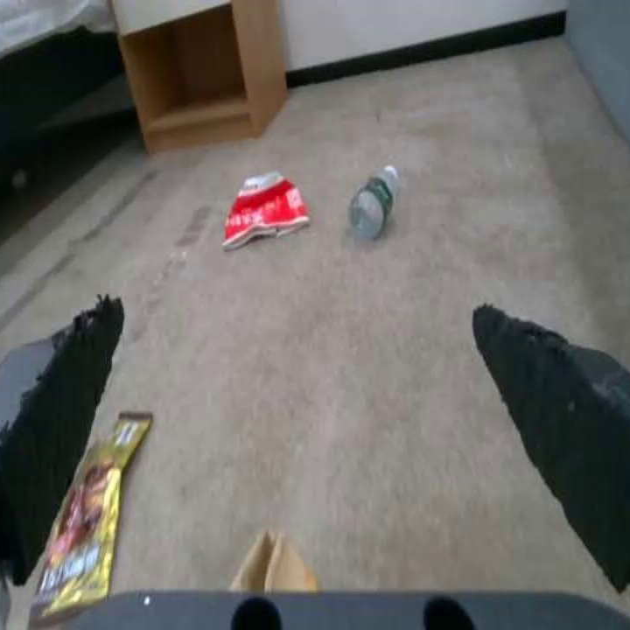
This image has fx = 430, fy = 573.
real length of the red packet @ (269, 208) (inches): 5.9
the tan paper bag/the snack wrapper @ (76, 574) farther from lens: snack wrapper
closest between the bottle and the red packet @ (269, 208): bottle
